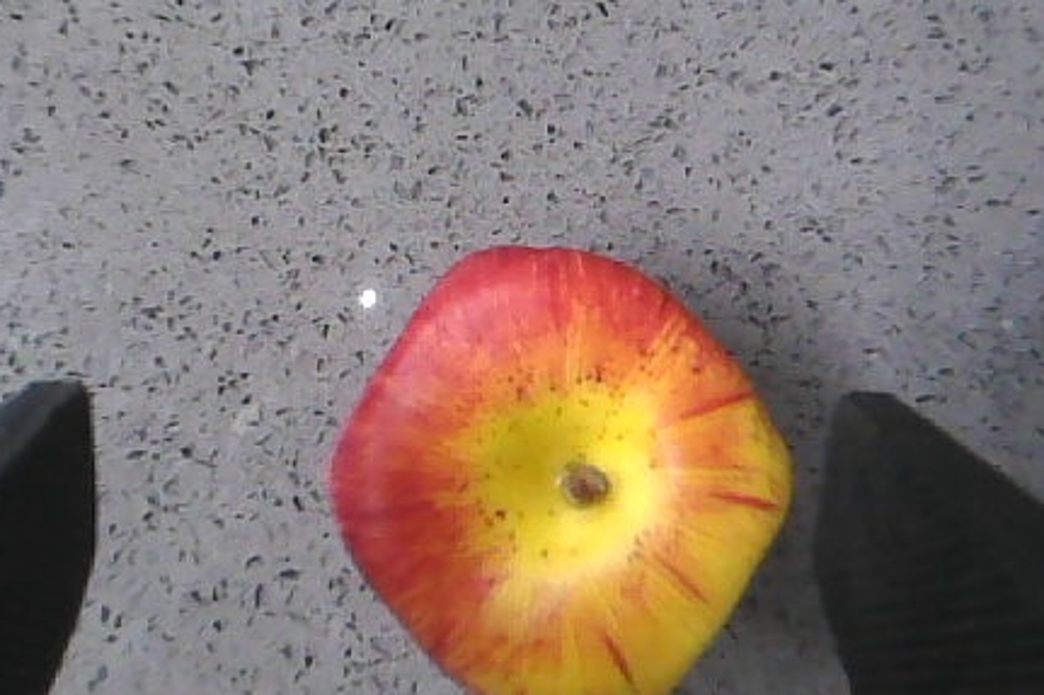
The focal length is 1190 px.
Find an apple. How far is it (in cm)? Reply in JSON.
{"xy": [563, 468], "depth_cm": 18.2}
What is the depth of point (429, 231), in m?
0.246
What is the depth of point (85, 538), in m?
0.117
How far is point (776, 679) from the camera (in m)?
0.236
